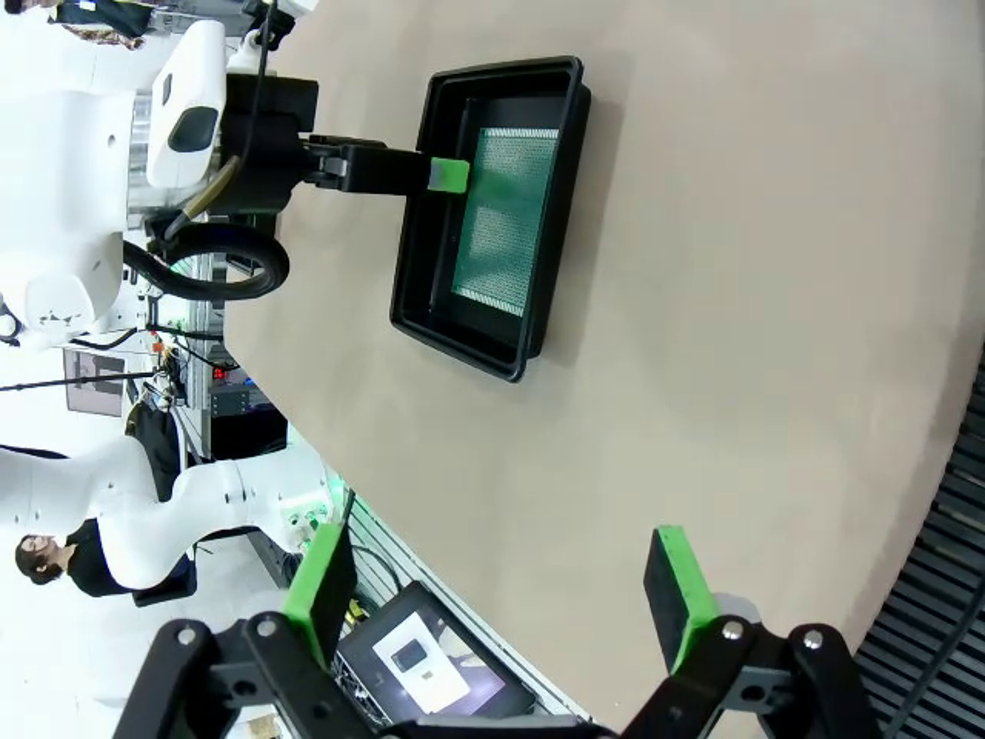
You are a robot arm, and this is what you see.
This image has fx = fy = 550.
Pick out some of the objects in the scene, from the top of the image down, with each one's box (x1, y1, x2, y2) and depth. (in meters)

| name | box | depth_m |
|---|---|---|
| black plastic tray | [391, 57, 591, 382] | 0.315 |
| framed picture | [63, 349, 126, 417] | 2.407 |
| black tablet | [339, 582, 536, 724] | 0.628 |

